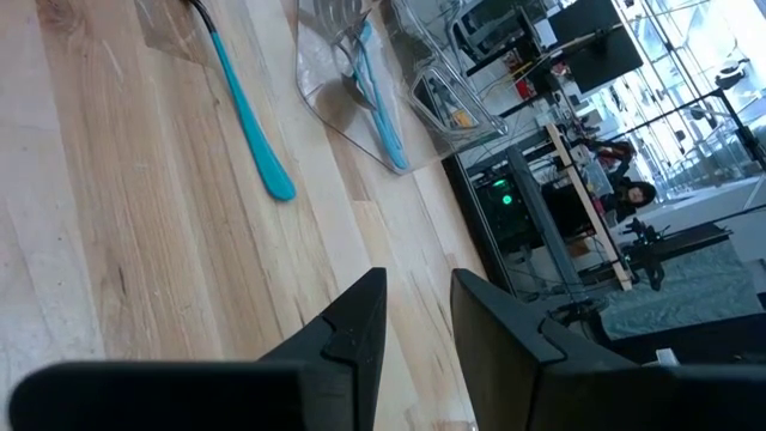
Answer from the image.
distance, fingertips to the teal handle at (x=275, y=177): 15.7 cm
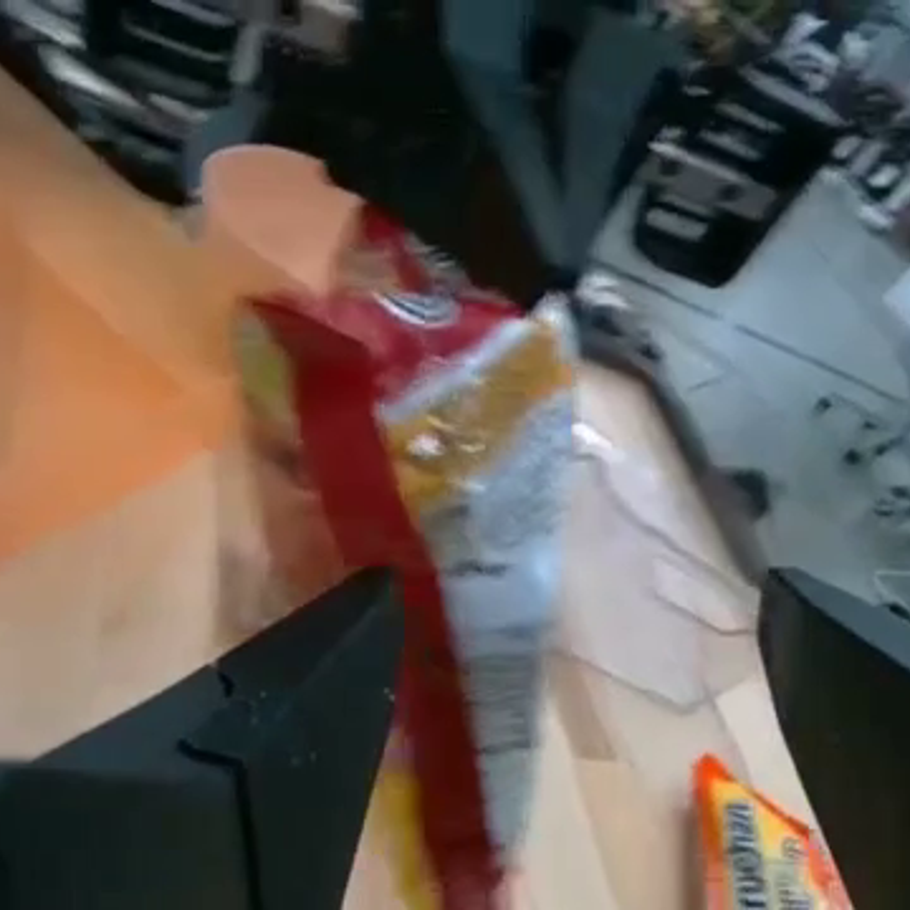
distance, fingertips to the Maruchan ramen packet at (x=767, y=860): 33.6 cm
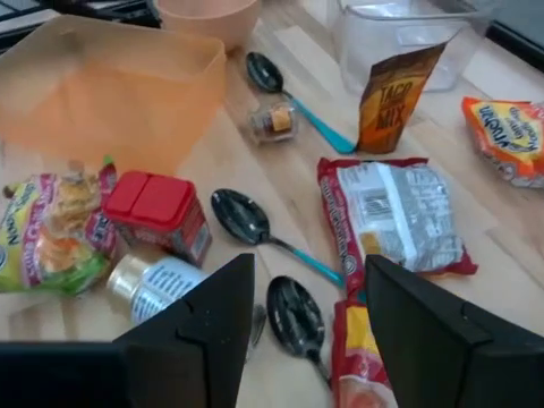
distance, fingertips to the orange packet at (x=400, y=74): 27.9 cm
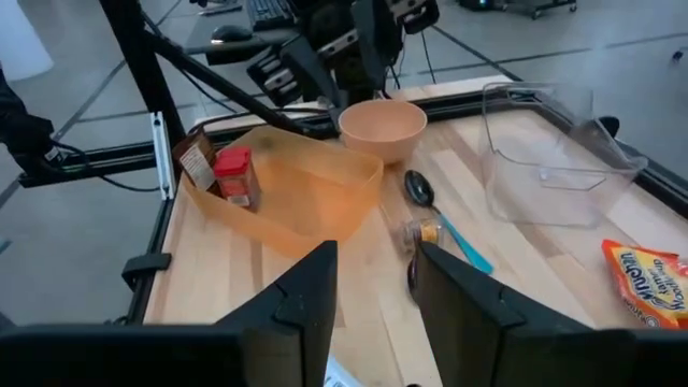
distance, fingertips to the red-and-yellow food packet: 41.9 cm
